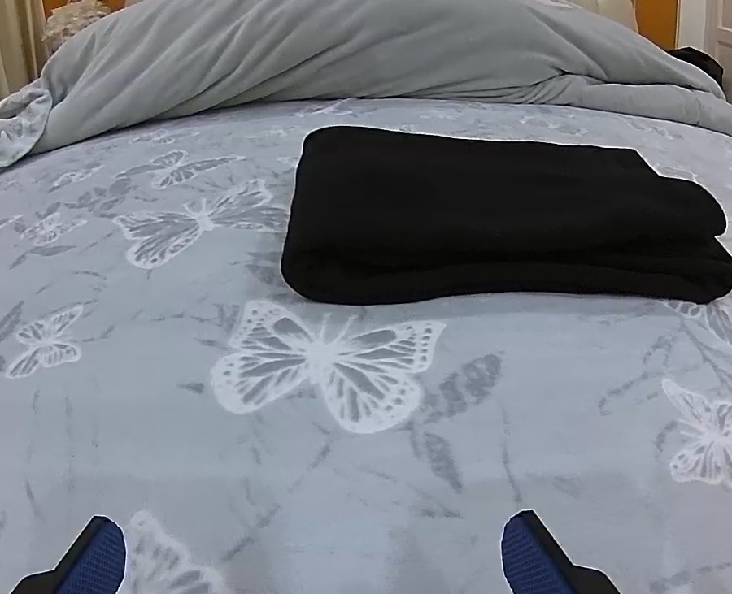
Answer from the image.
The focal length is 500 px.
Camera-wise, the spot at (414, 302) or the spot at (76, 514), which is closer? the spot at (76, 514)
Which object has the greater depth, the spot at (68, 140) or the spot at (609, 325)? the spot at (68, 140)
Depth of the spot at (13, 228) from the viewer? 430 mm
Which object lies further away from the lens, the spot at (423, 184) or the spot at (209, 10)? the spot at (209, 10)
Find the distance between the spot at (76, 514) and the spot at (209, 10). 816 mm
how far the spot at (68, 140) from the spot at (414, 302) 757 mm
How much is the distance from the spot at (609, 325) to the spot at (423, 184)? 140 mm
